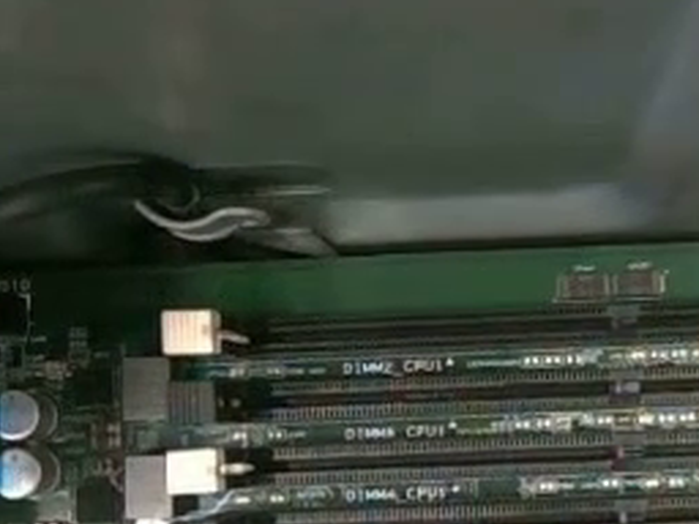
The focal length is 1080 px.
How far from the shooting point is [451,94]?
0.118 meters

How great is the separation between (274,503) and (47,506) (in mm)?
38

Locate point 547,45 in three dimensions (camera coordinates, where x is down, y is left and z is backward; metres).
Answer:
(-0.020, -0.019, -0.103)

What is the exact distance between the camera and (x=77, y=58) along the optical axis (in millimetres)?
110

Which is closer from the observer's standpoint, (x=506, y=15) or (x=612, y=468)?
(x=506, y=15)

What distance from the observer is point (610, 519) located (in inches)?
6.50

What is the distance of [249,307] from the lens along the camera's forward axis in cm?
18.0

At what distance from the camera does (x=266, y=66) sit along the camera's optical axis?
112 mm

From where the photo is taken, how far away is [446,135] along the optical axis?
133 millimetres

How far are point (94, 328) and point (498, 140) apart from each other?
8.1cm

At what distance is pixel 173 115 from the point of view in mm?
128

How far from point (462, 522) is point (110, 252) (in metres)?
0.070

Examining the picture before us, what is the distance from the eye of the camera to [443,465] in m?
0.170

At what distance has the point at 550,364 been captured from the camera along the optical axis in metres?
0.170

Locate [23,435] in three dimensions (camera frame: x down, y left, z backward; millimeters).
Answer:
(27, 50, -174)

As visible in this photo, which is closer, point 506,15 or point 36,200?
point 506,15

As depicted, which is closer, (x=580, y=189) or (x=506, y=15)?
(x=506, y=15)

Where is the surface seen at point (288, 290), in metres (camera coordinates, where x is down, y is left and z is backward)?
(0.005, 0.010, -0.179)

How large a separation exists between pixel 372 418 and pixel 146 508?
1.48 inches

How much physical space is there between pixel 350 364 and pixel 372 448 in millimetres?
14

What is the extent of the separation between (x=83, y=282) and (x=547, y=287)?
0.247ft

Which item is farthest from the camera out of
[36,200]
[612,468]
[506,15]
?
[612,468]

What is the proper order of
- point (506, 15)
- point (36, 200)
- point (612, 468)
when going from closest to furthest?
point (506, 15) → point (36, 200) → point (612, 468)
